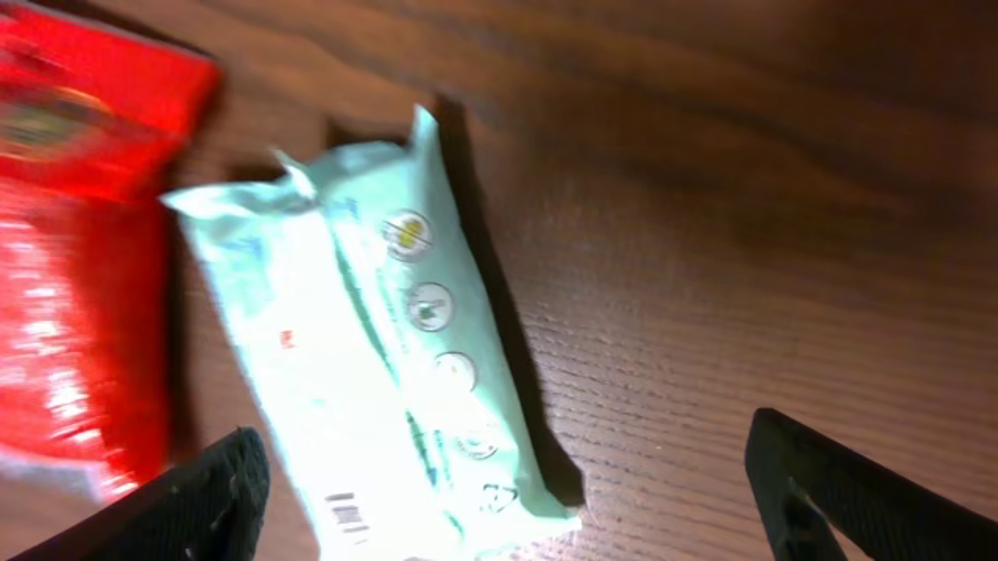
(1) Which sideways nudge to the packet at (x=99, y=108) is the risky one with the pale green pouch nearby, right or left from the camera's view?
Solution: Right
(2) If the packet at (x=99, y=108) is tapped gently on its right side as the camera sees it, so it shifts a bit, are the pale green pouch and the packet at (x=99, y=108) further apart or closer together afterwards?
Solution: Further apart
